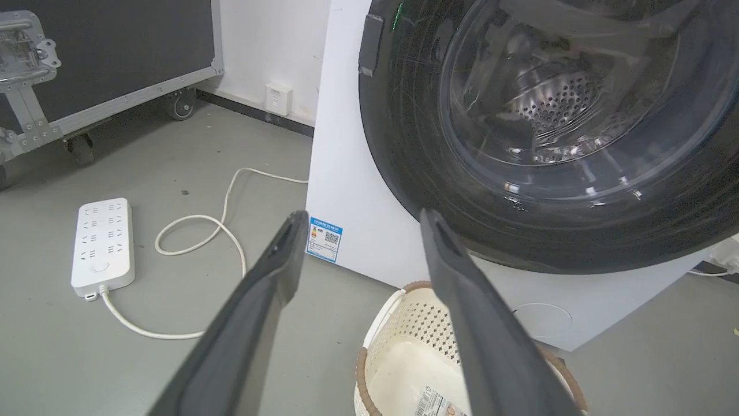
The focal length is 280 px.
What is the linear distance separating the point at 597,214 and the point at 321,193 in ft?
1.37

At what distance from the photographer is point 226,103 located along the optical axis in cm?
116.3

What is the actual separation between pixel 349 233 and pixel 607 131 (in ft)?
1.42

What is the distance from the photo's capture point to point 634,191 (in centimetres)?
34.1

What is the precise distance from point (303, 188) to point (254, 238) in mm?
240

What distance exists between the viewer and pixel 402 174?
0.41m

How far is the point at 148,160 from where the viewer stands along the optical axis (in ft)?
2.71

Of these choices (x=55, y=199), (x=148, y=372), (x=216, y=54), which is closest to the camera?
(x=148, y=372)

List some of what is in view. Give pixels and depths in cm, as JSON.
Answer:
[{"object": "black wheeled case", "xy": [104, 58], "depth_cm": 64.9}]

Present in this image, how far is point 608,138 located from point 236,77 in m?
1.16

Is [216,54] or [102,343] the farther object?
[216,54]

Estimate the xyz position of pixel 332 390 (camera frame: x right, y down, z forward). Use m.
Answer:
(-0.056, 0.317, 0.467)

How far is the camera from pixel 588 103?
1.142ft

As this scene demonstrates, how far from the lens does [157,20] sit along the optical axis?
0.74 m

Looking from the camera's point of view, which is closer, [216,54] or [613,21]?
[613,21]

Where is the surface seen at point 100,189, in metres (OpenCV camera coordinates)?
(-0.685, -0.029, 0.704)

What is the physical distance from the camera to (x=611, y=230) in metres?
0.35

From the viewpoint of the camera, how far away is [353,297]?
1.994 feet
